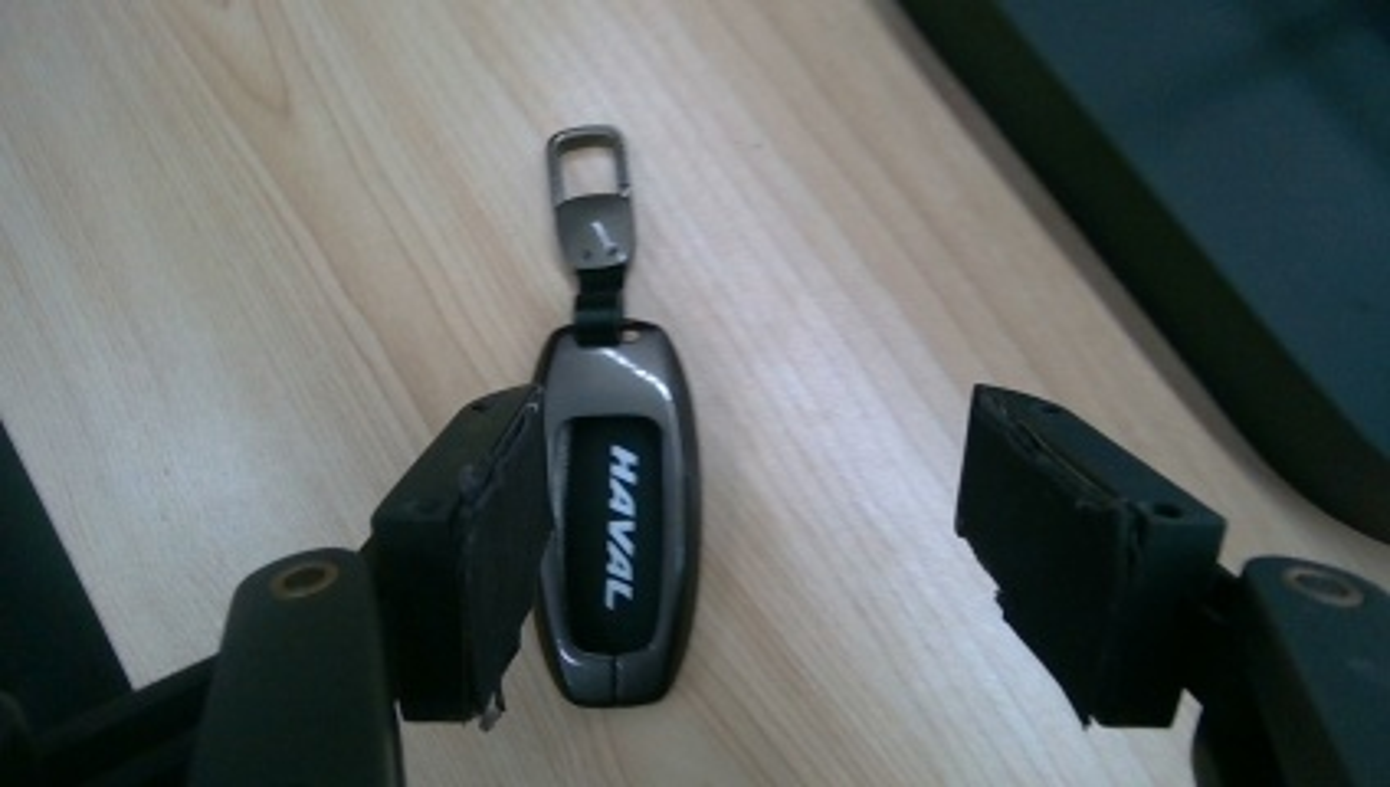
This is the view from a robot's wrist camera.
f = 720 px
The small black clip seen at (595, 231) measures 0.7 inches across.
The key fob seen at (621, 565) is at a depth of 6.3 inches.
